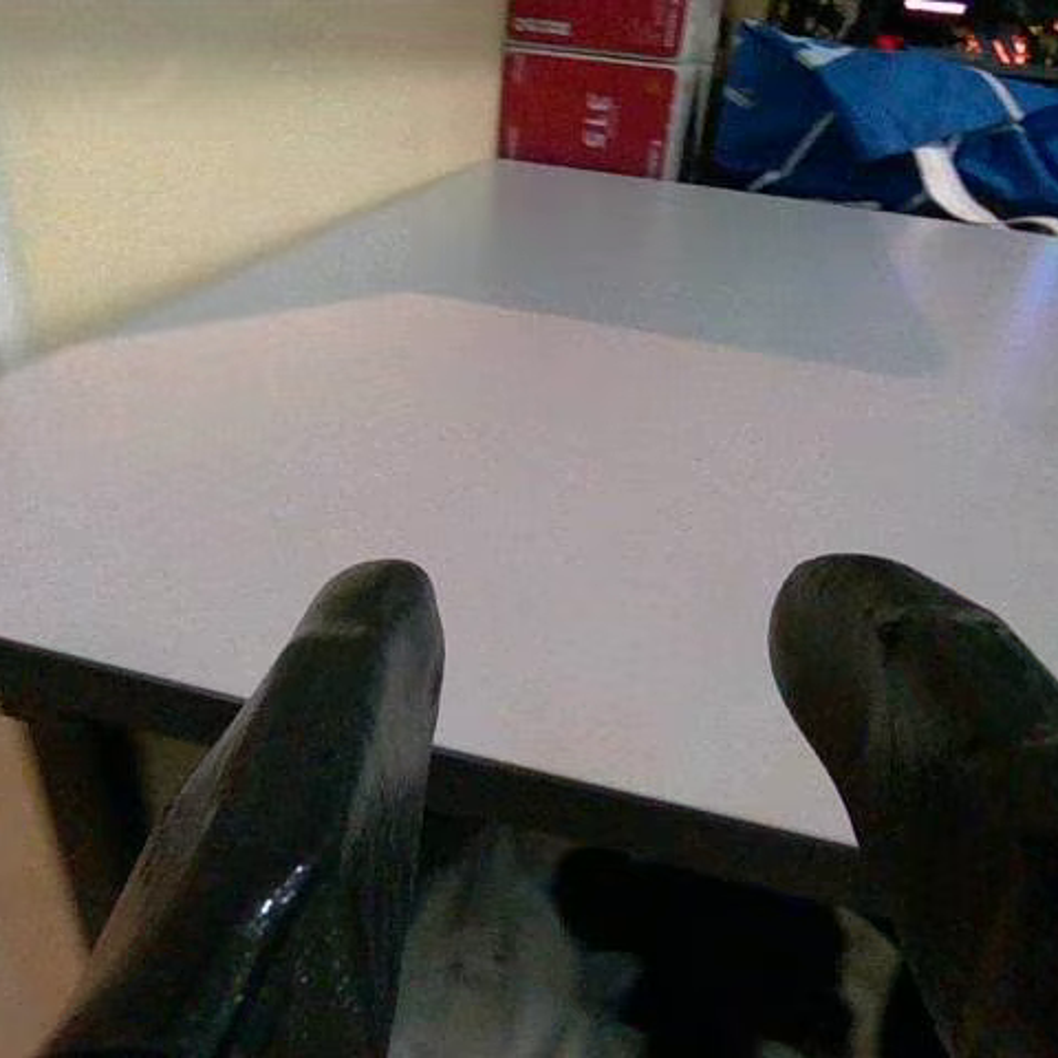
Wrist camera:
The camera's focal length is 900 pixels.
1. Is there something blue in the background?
Yes, there is a blue item with white straps at the back right.
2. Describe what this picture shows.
Two dark gripper fingers reach over a mostly bare, light-coloured table, with stacked packages and a bag-like piece of fabric in the background.
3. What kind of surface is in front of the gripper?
A pale, flat tabletop
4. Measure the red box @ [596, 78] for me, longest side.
201 millimetres
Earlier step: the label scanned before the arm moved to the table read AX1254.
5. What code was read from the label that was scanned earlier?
AX1254
